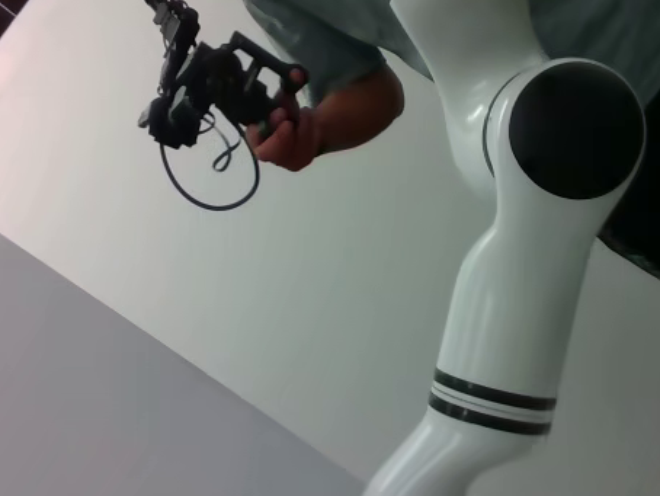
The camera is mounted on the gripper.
(1) i need the depth for the spot at (x=101, y=140)
(Unit: m) Number only.
Solution: 2.83
(2) From where this photo was taken, how far away is the spot at (x=44, y=490) (m)? Number only.
Solution: 0.76
(3) Tell me if the spot at (x=22, y=192) is beyond 5 m from the camera.
Solution: No.
(4) Quick check: how far is the spot at (x=428, y=205) from the spot at (x=87, y=165) (m)? Number only.
Solution: 1.08
(5) Please report the distance between the lens and the spot at (x=428, y=205). (Unit: m) Number only.
Solution: 2.73
(6) Report the depth value at the spot at (x=153, y=208). (Unit: m) Number only.
Solution: 2.77
(7) camera to the spot at (x=419, y=207) distance pls
(Unit: m) Number only.
Solution: 2.73
(8) how far away is the spot at (x=87, y=165) from the camera in this shot
(Unit: m) Number only.
Solution: 2.82
